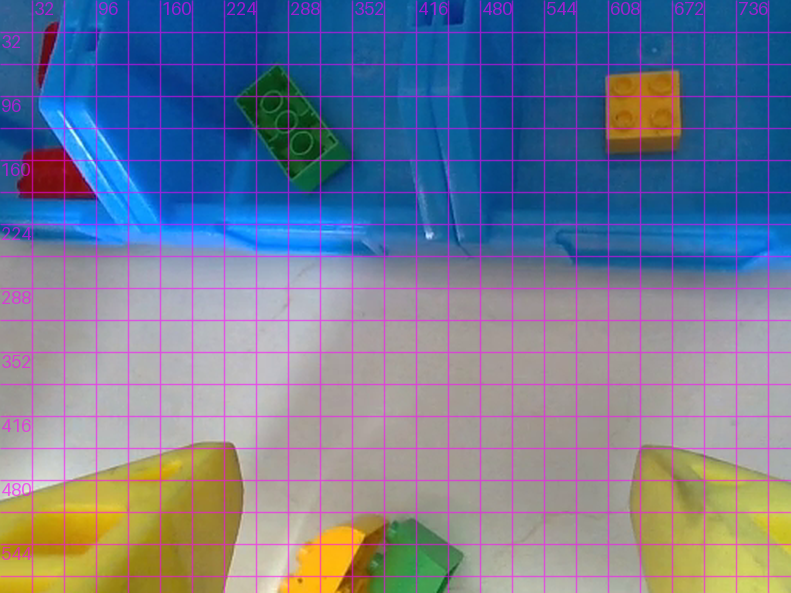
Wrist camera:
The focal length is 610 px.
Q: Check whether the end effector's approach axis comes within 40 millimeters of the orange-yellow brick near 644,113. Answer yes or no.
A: No
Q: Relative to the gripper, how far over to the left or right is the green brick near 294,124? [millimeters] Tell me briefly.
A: About 73 millimeters to the left, I think.
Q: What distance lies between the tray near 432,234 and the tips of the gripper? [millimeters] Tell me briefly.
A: About 154 millimeters.
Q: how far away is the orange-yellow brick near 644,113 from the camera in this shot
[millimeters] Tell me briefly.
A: Depth: 269 millimeters.
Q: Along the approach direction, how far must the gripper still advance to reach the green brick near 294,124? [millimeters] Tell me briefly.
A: 241 millimeters from the fingertips.
